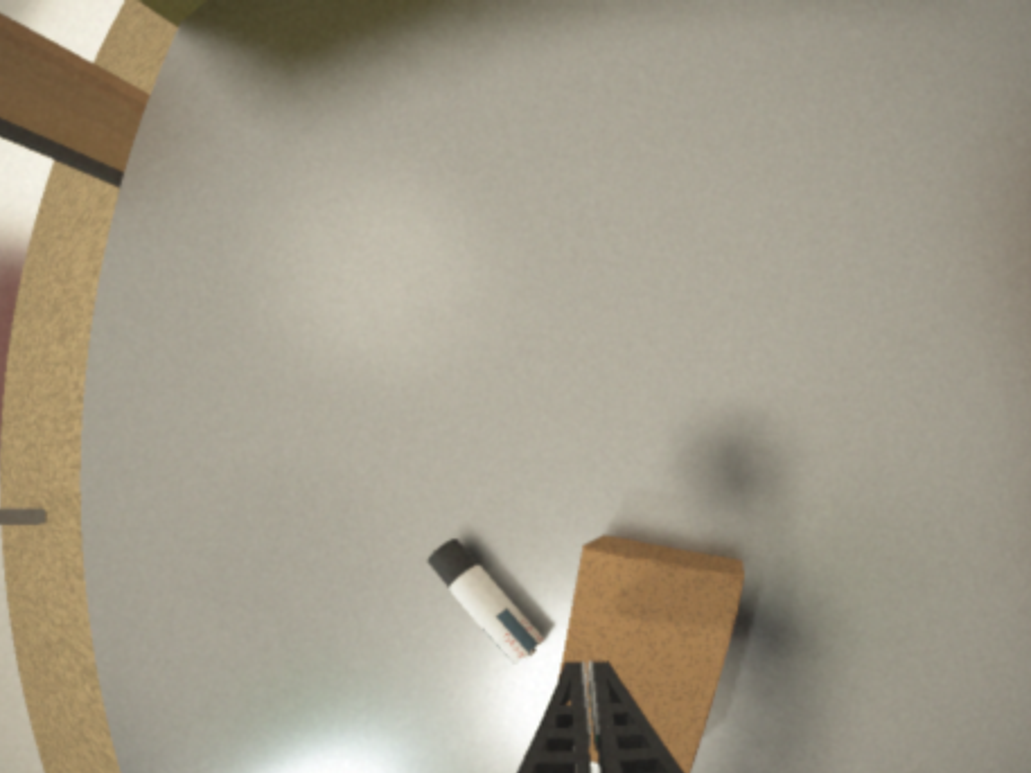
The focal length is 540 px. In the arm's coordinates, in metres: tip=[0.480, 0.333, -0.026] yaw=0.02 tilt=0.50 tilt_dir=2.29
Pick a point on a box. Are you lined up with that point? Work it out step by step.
Box: at (657, 629)
Spot straight below the gripper: (605, 644)
Offset right in the picture ≈ 0.015 m
Offset up in the picture ≈ 0.006 m
Picture right, in the arm's axes = (cos(yaw), sin(yaw)) = (cos(0.02), sin(0.02)) = (1.000, 0.020)
Picture up, in the arm's axes = (-sin(yaw), cos(yaw)) = (-0.020, 1.000)
Move = offset right × picture right + offset up × picture up = 0.015 × (1.000, 0.020) + 0.006 × (-0.020, 1.000) = (0.015, 0.006) m
Goal = tip + move = (0.480, 0.333) + (0.015, 0.006) = (0.495, 0.339) m
Length of the move = √(0.015² + 0.006²) = 0.016 m
Lined up (within 0.02 m)? 0.016 < 0.02, so yes
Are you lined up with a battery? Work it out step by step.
Battery: at (486, 600)
Spot straight below the gripper: (605, 644)
Offset right in the picture ≈ -0.046 m
Offset up in the picture ≈ 0.006 m
Picture right, in the arm's axes = (cos(yaw), sin(yaw)) = (cos(0.02), sin(0.02)) = (1.000, 0.020)
Picture up, in the arm's axes = (-sin(yaw), cos(yaw)) = (-0.020, 1.000)
Move = offset right × picture right + offset up × picture up = -0.046 × (1.000, 0.020) + 0.006 × (-0.020, 1.000) = (-0.046, 0.005) m
Goal = tip + move = (0.480, 0.333) + (-0.046, 0.005) = (0.434, 0.338) m
Length of the move = √((-0.046)² + 0.005²) = 0.046 m
Lined up (within 0.02 m)? 0.046 ≥ 0.02, so no
